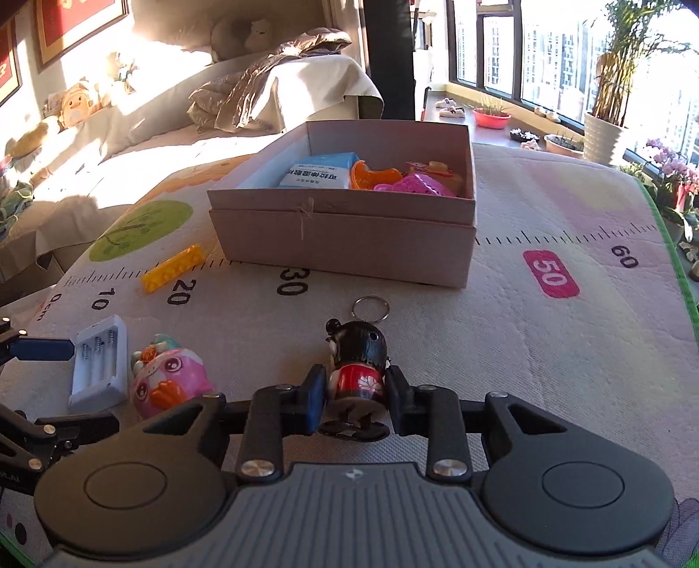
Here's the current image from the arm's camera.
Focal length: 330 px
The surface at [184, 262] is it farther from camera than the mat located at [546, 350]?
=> yes
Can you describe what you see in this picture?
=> A gripper's jaws are around a small black and red figure with a metal ring on a printed mat, with an open box of items, a pink toy and a white battery case nearby, in a sunlit room with potted plants.
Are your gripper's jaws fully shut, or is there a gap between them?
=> They are partly open, with a small black and red figure between them.
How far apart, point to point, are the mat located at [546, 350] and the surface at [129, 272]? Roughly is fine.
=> 37 centimetres
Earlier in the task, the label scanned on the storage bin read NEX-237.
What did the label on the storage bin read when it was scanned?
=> It read NEX-237.
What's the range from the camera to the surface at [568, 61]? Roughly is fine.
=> 168 centimetres
